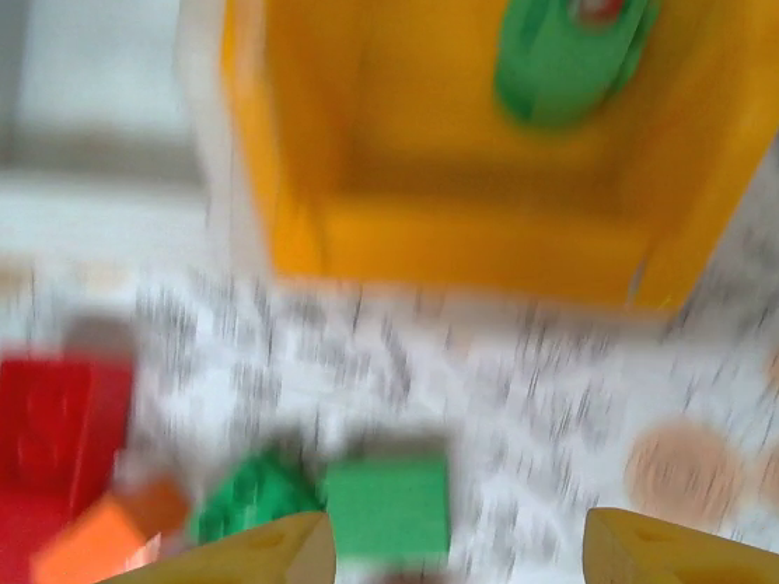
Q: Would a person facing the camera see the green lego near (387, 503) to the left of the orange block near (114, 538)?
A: Yes.
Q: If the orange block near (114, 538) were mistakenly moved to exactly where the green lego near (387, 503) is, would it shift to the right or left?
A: Right.
